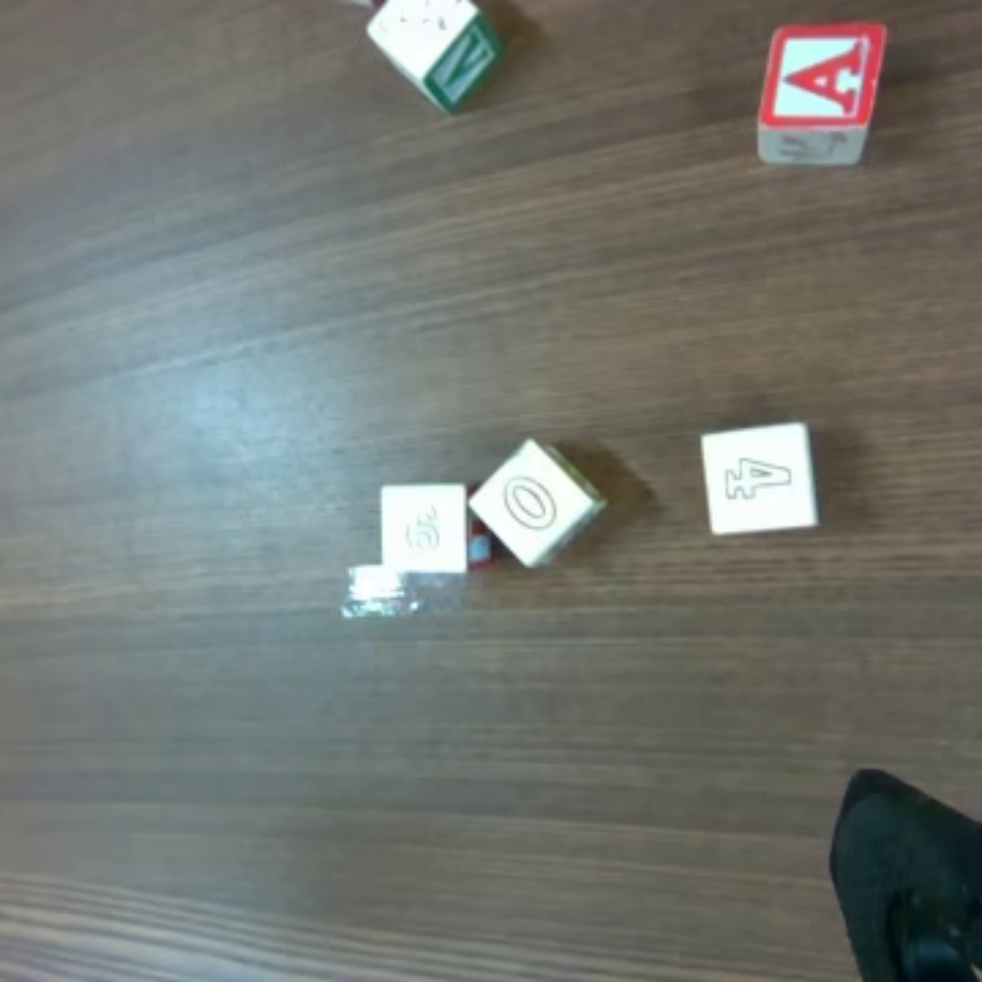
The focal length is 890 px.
- wrist cam up-down from the gripper's centerline to the cube at pixel (827, 55): up by 79mm
- L/R offset from the fingertips to the cube at pixel (827, 55): right by 119mm
- forward gripper travel left to the cube at pixel (827, 55): 211mm
